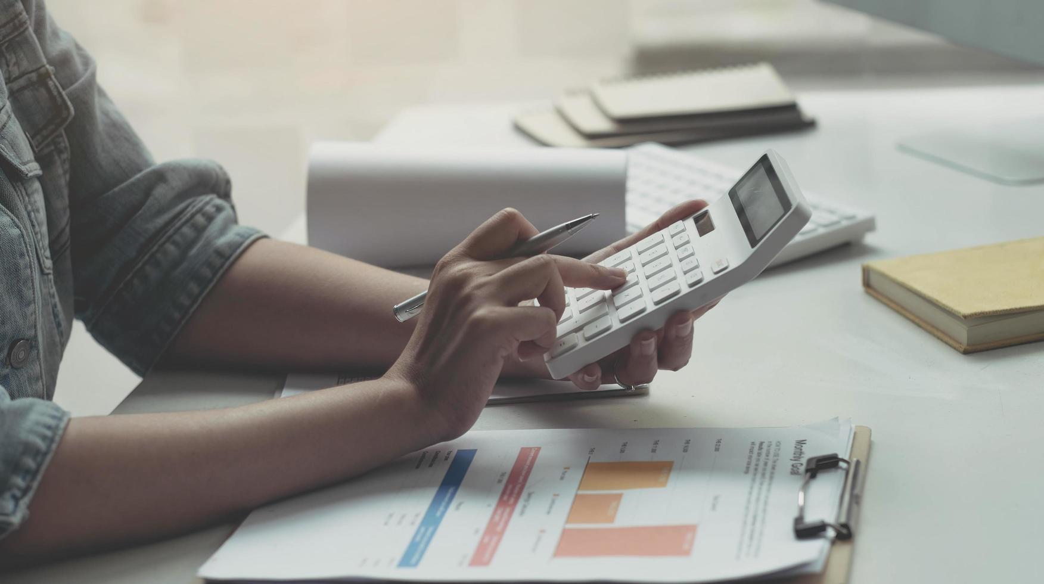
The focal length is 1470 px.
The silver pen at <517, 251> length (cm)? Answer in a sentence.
The estimated length of the silver pen at <517, 251> is 13.6 centimeters.
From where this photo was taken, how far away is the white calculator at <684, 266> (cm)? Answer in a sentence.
The depth of the white calculator at <684, 266> is 87.1 centimeters.
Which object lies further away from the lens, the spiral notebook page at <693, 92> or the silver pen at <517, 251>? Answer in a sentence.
Comparing the silver pen at <517, 251> and the spiral notebook page at <693, 92>, the more distant object is the spiral notebook page.
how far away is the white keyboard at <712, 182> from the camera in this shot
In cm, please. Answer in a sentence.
The distance from the camera to the white keyboard at <712, 182> is 119.9 centimeters.
